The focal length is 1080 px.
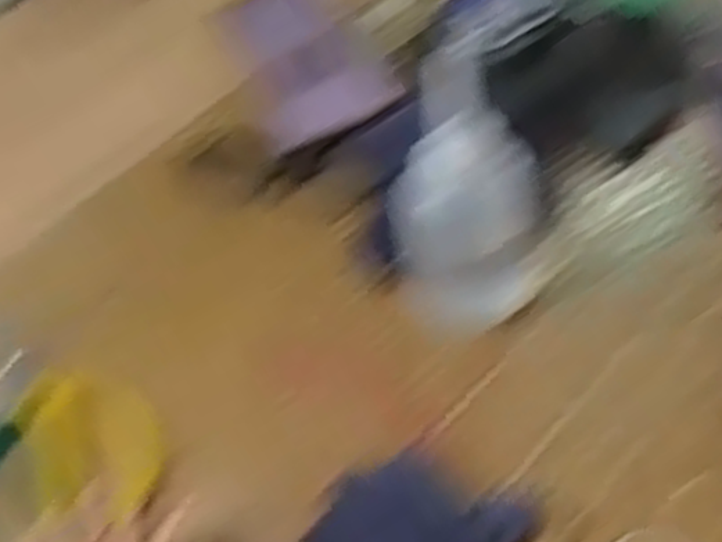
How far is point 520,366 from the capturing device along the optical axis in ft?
1.876

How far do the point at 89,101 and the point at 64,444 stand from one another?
295 millimetres

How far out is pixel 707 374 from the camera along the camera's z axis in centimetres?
55.4

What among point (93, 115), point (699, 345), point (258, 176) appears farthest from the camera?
point (93, 115)

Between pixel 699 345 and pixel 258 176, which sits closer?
pixel 699 345

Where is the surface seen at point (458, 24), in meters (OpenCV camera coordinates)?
(0.064, -0.162, 0.703)

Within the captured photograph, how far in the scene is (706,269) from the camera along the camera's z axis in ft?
1.935

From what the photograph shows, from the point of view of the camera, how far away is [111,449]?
1.907 feet

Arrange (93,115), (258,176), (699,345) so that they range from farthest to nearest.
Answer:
(93,115), (258,176), (699,345)

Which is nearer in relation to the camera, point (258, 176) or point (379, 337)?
point (379, 337)

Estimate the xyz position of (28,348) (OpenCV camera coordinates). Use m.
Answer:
(-0.181, 0.042, 0.617)

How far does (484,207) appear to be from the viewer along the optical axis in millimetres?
557

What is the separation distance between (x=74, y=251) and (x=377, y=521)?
241 mm

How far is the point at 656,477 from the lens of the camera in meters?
0.521

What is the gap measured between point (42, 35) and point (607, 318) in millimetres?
467

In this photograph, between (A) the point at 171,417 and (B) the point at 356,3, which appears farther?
(B) the point at 356,3

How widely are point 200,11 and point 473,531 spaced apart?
1.490 ft

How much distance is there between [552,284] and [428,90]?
154mm

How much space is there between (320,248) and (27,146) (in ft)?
0.899

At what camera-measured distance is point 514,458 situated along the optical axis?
1.773 feet

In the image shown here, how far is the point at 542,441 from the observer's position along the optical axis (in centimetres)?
54.1

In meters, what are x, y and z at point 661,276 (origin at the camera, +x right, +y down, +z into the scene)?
(0.169, 0.003, 0.592)

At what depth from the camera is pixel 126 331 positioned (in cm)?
61.0
